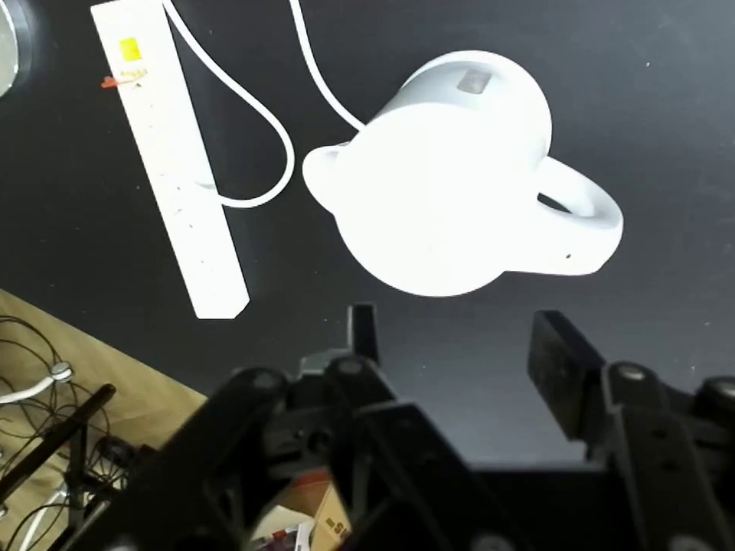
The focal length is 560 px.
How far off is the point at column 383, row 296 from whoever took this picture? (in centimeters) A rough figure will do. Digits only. 60
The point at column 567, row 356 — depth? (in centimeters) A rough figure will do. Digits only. 14
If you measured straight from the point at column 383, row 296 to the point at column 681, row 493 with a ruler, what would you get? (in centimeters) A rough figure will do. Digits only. 52
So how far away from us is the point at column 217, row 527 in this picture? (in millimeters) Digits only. 82
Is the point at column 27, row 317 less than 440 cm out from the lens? yep
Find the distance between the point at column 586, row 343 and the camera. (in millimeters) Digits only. 142
